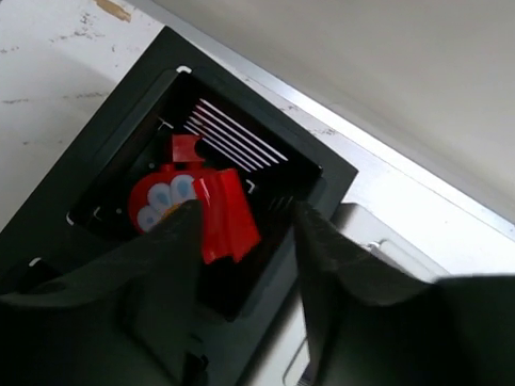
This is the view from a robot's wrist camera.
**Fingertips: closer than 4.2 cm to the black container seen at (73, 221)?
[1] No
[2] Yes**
1

